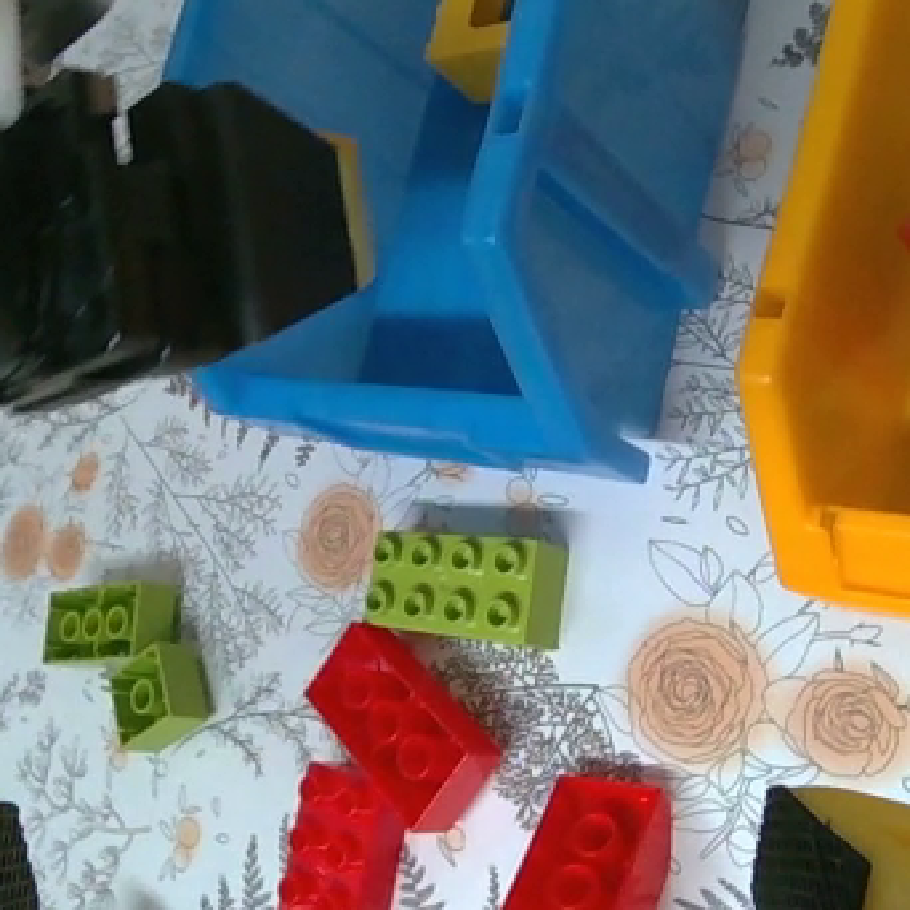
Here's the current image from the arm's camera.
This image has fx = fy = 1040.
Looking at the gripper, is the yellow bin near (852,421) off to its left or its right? right
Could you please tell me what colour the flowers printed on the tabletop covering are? The printed flowers are a peachy orange.
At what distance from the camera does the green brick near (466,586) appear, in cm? ~32.3 cm
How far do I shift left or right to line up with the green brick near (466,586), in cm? 2.7 cm to the right
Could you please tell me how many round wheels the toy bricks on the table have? None; the bricks have no wheels.
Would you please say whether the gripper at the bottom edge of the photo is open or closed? It is open.
